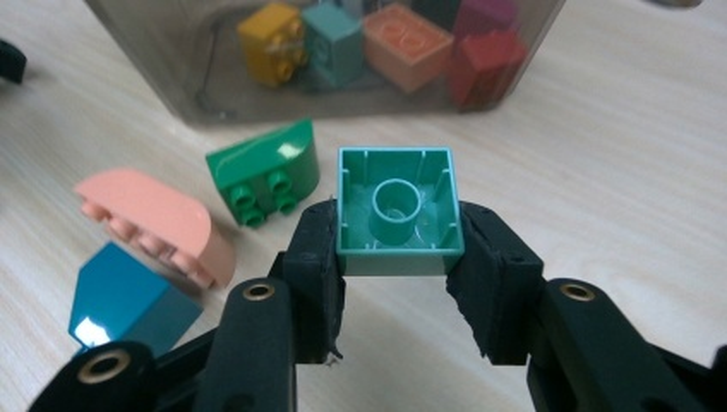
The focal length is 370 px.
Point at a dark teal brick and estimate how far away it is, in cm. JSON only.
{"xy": [120, 301], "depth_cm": 12.3}
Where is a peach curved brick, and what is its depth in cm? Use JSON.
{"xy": [155, 220], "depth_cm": 13.9}
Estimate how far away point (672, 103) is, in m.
0.216
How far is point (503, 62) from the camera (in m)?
0.181
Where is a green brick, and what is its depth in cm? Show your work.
Position in the image: (264, 175)
Endpoints: (220, 195), (317, 159)
Span in pixels = √((317 − 220)² + (195 − 159)²) = 103 px
True span ≈ 4.4 cm
Depth = focal length × true span / span in pixels = 370 × 4.4 / 103 = 15.8 cm
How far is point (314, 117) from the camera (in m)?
0.203
